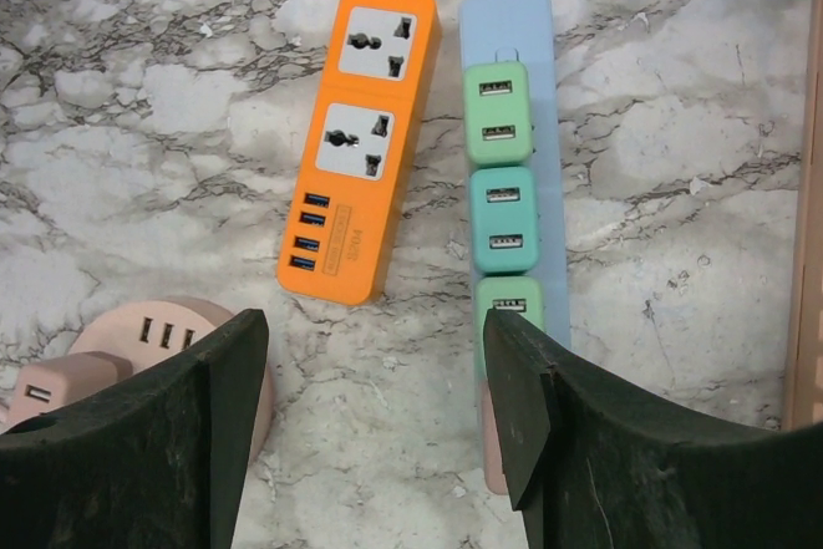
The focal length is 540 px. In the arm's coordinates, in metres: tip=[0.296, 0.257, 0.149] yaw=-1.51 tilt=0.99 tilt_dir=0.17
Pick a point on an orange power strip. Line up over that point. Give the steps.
Orange power strip: at (362, 138)
Where the gripper would land: (430, 316)
Offset right in the picture ≈ -0.028 m
Offset up in the picture ≈ 0.086 m
Picture right, in the arm's axes = (cos(yaw), sin(yaw)) = (cos(-1.51), sin(-1.51)) = (0.061, -0.998)
Picture up, in the arm's axes = (-sin(yaw), cos(yaw)) = (0.998, 0.061)
Move = offset right · picture right + offset up · picture up = -0.028 · (0.061, -0.998) + 0.086 · (0.998, 0.061) = (0.084, 0.033) m
New position = tip + move = (0.296, 0.257) + (0.084, 0.033) = (0.380, 0.290) m
Distance to move = √(0.084² + 0.033²) = 0.090 m
Already lined up (within 0.02 m)? 0.090 ≥ 0.02, so no
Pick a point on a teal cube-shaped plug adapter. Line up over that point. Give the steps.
Teal cube-shaped plug adapter: at (504, 234)
Where the gripper would land: (430, 316)
Offset right in the picture ≈ 0.037 m
Offset up in the picture ≈ 0.031 m
Picture right, in the arm's axes = (cos(yaw), sin(yaw)) = (cos(-1.51), sin(-1.51)) = (0.061, -0.998)
Picture up, in the arm's axes = (-sin(yaw), cos(yaw)) = (0.998, 0.061)
Move = offset right · picture right + offset up · picture up = 0.037 · (0.061, -0.998) + 0.031 · (0.998, 0.061) = (0.033, -0.035) m
New position = tip + move = (0.296, 0.257) + (0.033, -0.035) = (0.329, 0.222) m
Distance to move = √(0.033² + (-0.035)²) = 0.048 m
Already lined up (within 0.02 m)? 0.048 ≥ 0.02, so no
